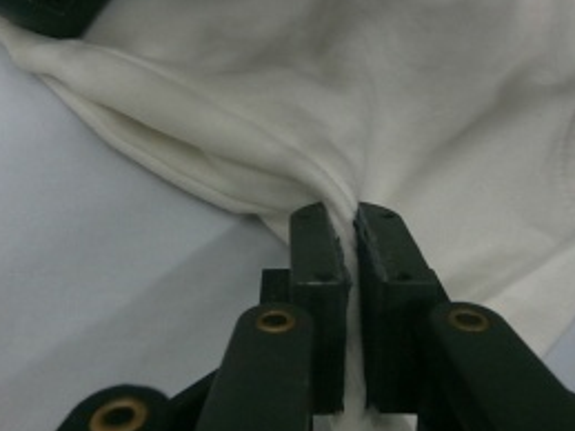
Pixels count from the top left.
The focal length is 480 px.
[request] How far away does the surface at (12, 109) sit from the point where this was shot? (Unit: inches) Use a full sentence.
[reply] Measured from the camera, the surface at (12, 109) is 4.9in away.
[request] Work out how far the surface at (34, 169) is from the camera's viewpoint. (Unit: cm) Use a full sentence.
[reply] The camera is separated from the surface at (34, 169) by 11.8cm.
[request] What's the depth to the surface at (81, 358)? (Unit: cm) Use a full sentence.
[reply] The surface at (81, 358) is at a depth of 10.1cm.
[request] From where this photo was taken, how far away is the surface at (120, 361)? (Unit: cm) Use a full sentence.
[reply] In camera coordinates, the surface at (120, 361) has a depth of 10.3cm.
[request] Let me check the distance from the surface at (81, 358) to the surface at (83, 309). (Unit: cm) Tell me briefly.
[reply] Straight-line distance, the surface at (81, 358) to the surface at (83, 309): 1.0cm.
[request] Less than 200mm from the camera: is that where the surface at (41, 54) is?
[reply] Yes.
